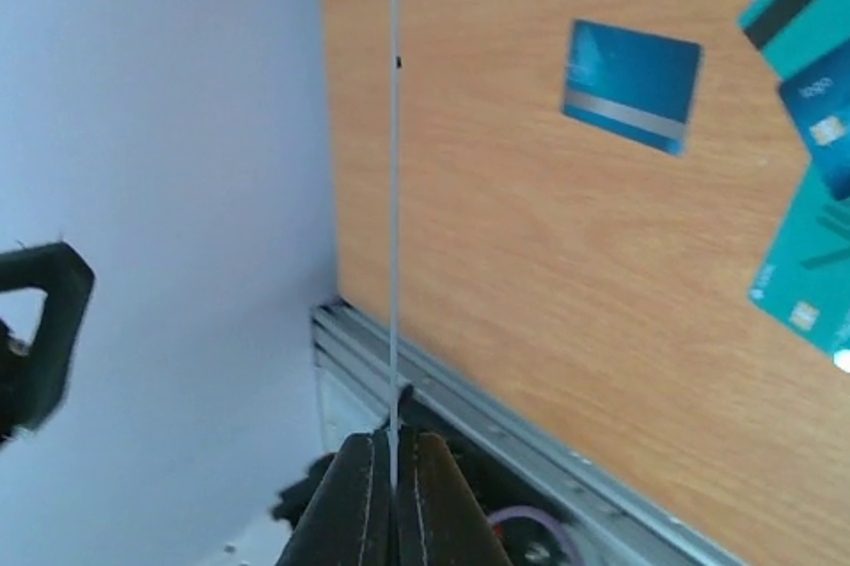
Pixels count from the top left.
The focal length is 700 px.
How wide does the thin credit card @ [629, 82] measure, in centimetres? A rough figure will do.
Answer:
Just about 5cm.
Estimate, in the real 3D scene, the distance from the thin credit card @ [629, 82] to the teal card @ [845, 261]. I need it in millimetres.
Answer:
Estimated: 133mm.
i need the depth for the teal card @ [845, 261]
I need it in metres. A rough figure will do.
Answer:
The teal card @ [845, 261] sits about 0.28m away.
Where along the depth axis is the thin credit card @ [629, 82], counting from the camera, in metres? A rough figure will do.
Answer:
Maybe 0.36m.
